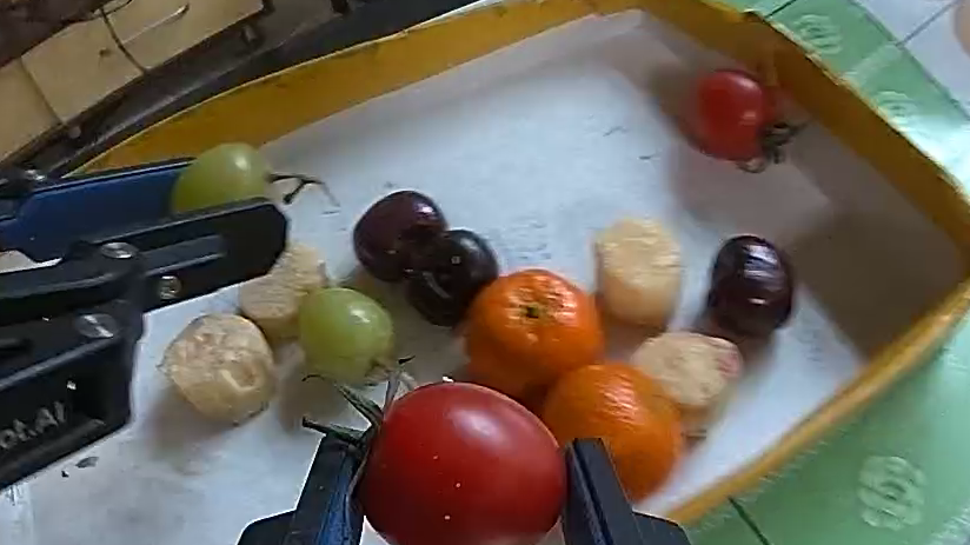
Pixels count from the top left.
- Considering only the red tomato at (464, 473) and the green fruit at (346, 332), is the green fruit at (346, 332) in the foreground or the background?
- the background
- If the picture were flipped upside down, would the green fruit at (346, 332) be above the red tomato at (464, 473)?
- no
